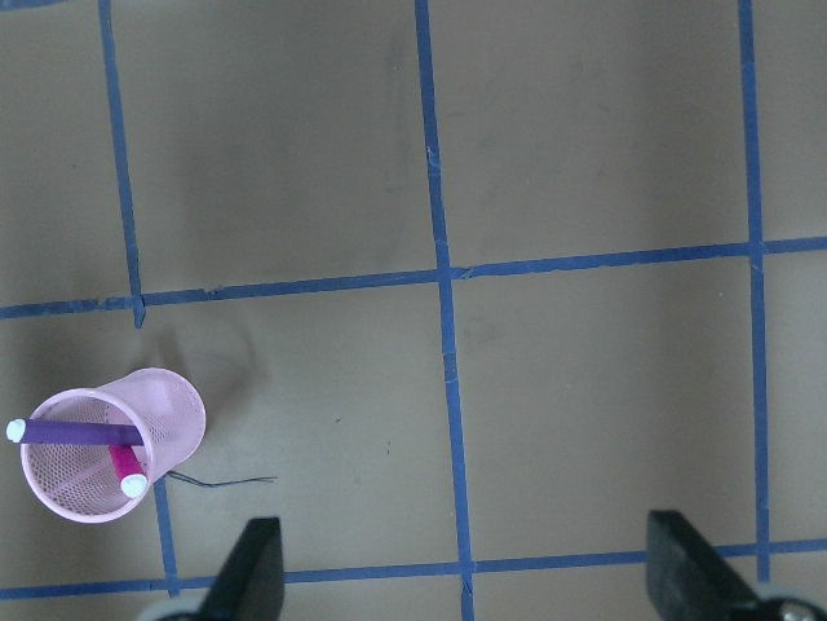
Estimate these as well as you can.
Question: Does the pink pen at (x=127, y=468) lie left or right of the jaws?
Answer: Easy: left.

Question: If the end effector travels 0.1 m straight along where it's pointed, does it stop short of the pink pen at (x=127, y=468)? Write 1 for yes and 0 for no.
Answer: 1

